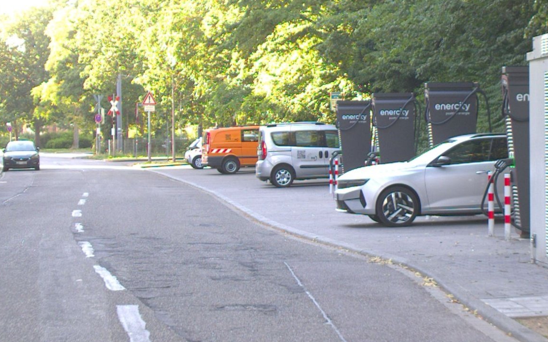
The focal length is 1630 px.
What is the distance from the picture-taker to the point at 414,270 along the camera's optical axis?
18.3m

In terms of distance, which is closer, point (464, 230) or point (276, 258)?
point (276, 258)

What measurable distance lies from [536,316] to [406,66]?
1315 inches

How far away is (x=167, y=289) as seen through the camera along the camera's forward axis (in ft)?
52.1

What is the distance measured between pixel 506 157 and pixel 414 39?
16.8m

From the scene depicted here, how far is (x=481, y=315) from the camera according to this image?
44.8 ft

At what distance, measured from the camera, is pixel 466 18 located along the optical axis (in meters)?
39.0

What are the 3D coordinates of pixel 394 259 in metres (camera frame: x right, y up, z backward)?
(1.47, -1.08, -19.90)

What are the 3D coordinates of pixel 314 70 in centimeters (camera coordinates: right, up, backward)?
(165, 407, -6624)

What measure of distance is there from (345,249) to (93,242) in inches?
142

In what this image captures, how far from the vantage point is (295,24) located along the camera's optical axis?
211 feet

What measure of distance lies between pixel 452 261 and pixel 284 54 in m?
46.1

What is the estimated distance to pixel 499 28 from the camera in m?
39.5

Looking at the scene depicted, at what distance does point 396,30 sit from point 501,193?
21.2m

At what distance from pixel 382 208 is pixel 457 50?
1647 centimetres

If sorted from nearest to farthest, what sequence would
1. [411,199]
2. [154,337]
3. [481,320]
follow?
[154,337] → [481,320] → [411,199]

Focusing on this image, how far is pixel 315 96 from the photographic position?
6752cm

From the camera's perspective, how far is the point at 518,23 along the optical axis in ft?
130

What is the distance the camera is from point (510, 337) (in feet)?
39.8

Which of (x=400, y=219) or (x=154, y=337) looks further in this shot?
(x=400, y=219)

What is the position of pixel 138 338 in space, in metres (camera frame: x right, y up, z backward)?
(-1.00, -1.24, -12.10)

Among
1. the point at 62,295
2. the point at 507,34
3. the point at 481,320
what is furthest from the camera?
the point at 507,34

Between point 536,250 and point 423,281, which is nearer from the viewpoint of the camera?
point 423,281
